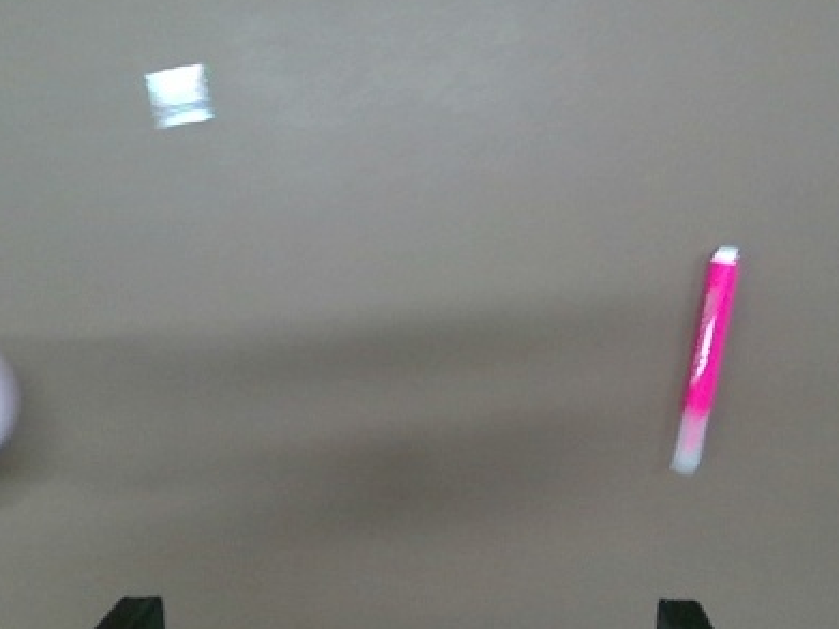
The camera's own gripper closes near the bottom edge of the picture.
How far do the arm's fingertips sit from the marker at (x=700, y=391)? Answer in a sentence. The straight-line distance between the gripper tips and the marker at (x=700, y=391) is 35.8 cm.
